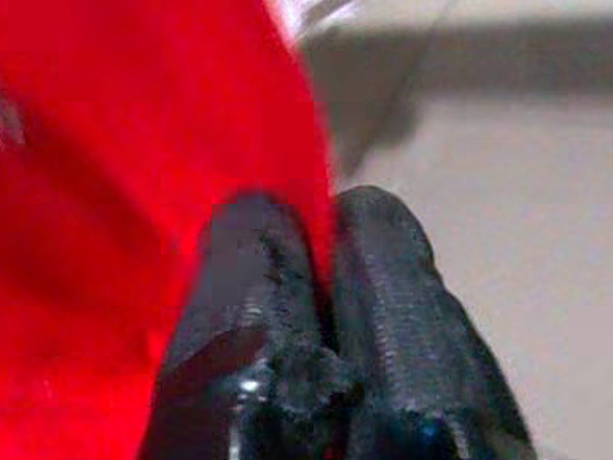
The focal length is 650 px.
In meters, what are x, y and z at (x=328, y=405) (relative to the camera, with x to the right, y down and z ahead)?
(0.002, 0.016, 0.061)

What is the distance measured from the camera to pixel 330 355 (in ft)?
0.209

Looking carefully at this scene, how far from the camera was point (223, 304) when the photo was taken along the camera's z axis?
0.217 ft

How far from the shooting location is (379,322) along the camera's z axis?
0.065 metres

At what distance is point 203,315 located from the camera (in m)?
0.067

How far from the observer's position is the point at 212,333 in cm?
6.4

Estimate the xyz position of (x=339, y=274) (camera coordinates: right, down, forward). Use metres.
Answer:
(0.004, 0.005, 0.074)

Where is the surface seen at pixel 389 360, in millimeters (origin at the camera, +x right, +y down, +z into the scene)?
(8, 12, 62)

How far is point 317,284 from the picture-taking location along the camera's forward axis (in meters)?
0.076

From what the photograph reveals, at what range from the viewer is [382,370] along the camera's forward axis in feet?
0.203

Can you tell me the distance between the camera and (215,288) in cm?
6.9

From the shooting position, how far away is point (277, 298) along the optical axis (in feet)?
0.216
